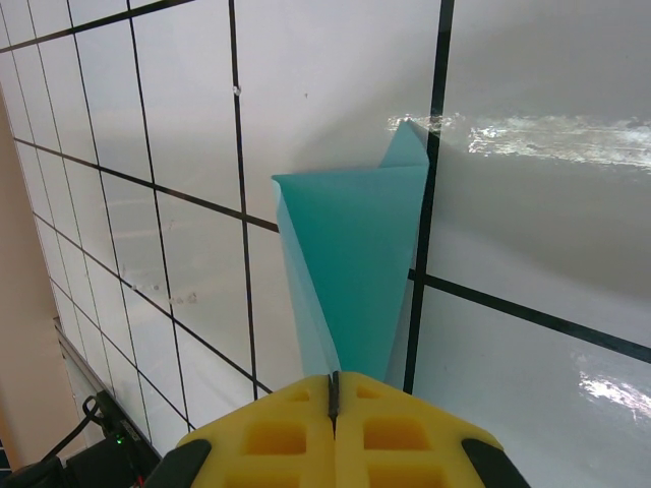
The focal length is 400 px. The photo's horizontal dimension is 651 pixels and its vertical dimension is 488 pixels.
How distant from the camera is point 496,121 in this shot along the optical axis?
10.7 cm

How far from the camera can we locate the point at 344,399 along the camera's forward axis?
0.076 m

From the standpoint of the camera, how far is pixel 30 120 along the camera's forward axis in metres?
0.443

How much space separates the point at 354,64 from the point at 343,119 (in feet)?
0.060

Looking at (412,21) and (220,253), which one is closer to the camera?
(412,21)

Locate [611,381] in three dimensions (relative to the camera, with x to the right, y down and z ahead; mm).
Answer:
(75, 35, 103)

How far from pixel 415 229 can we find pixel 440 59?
5.1 cm

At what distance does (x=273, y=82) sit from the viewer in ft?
0.530

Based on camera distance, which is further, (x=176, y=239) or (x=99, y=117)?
(x=99, y=117)

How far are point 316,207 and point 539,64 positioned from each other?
0.274 ft

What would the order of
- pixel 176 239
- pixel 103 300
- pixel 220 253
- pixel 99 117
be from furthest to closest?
1. pixel 103 300
2. pixel 99 117
3. pixel 176 239
4. pixel 220 253

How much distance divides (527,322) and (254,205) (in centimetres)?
12.6

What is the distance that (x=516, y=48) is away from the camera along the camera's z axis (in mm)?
99

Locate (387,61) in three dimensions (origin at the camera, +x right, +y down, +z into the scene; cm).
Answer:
(1.9, -5.8, 12.5)

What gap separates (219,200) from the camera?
0.698 ft

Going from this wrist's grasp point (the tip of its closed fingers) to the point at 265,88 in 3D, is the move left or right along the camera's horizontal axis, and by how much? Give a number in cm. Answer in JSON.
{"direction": "left", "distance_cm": 2.7}

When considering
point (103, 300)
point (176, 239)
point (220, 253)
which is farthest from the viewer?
point (103, 300)

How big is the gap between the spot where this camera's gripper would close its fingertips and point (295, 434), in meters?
0.024

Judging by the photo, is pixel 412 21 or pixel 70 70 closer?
pixel 412 21

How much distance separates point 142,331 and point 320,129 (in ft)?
0.947

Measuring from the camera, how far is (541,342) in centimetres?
11.4

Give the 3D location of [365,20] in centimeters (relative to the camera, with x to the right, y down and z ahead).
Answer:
(1.3, -7.2, 12.6)

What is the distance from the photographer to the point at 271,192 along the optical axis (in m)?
0.180

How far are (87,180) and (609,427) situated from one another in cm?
39.5

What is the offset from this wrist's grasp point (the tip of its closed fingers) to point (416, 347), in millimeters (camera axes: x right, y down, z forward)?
(31, 2, 53)

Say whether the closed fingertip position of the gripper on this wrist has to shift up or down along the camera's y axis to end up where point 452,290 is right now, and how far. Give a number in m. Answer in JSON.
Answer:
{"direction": "up", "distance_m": 0.021}

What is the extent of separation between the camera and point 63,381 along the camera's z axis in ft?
2.300
